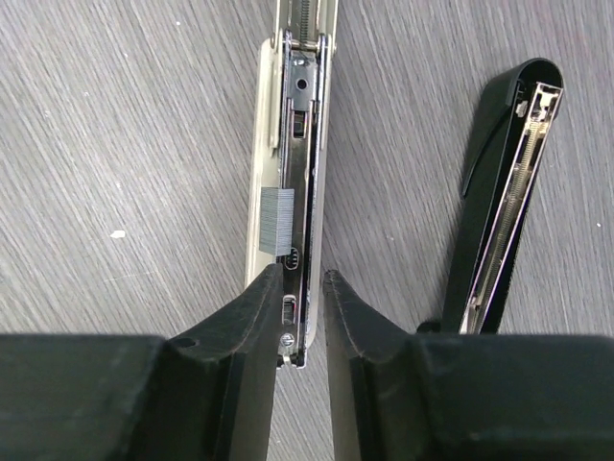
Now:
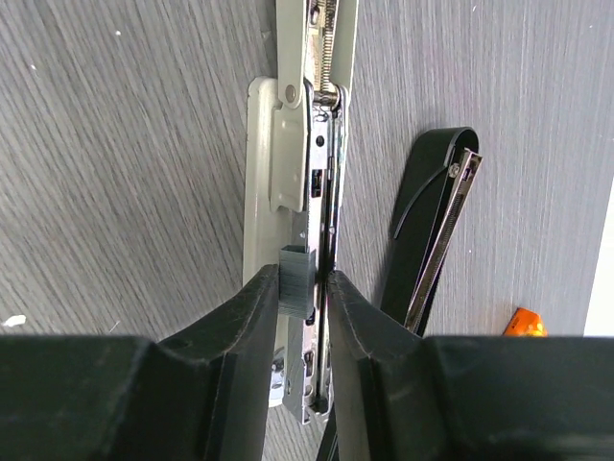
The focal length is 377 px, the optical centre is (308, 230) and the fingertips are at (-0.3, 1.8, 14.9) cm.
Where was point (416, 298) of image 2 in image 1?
[486, 263]
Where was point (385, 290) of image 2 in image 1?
[454, 255]
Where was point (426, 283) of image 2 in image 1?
[498, 245]
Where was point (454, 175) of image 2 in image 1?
[523, 115]
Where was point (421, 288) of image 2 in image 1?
[491, 251]
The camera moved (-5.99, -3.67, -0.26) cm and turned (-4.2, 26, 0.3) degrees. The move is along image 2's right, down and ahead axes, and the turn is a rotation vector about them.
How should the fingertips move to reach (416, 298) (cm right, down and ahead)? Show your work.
In image 1: (486, 263)
Lens distortion: small
Without the rotation = (486, 263) rotated by (4.2, -26, -0.3) degrees = (303, 233)
Shift in x = 303 - 416 = -113 px
Pixels from centre = 303 - 308 = -5 px
Depth = (focal length * move right - pixels from centre * move ahead) / shift = (377 * (-5.99) - (-5) * (-0.26)) / (-113) = (-2258.23 - 1.3) / (-113) = -2259.53 / (-113) = 20.0 cm
Right of the camera = (x - centre x) * depth / focal length = (416 - 308) * 20.0 / 377 = 5.7 cm
Down from the camera = (y - centre y) * depth / focal length = (298 - 230) * 20.0 / 377 = 3.6 cm
From the fingertips = (right, down, depth) - fingertips = (5.7, 3.6, 20.0) - (-0.3, 1.8, 14.9) = (6.0, 1.8, 5.1) cm
Between the fingers? no
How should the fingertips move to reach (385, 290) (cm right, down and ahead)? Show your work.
In image 1: (454, 255)
Lens distortion: small
Without the rotation = (454, 255) rotated by (4.2, -26, -0.3) degrees = (276, 226)
Shift in x = 276 - 385 = -109 px
Pixels from centre = 276 - 308 = -32 px
Depth = (focal length * move right - pixels from centre * move ahead) / shift = (377 * (-5.99) - (-32) * (-0.26)) / (-109) = (-2258.23 - 8.32) / (-109) = -2266.55 / (-109) = 20.8 cm
Right of the camera = (x - centre x) * depth / focal length = (385 - 308) * 20.8 / 377 = 4.2 cm
Down from the camera = (y - centre y) * depth / focal length = (290 - 230) * 20.8 / 377 = 3.3 cm
From the fingertips = (right, down, depth) - fingertips = (4.2, 3.3, 20.8) - (-0.3, 1.8, 14.9) = (4.5, 1.5, 5.9) cm
Between the fingers? no
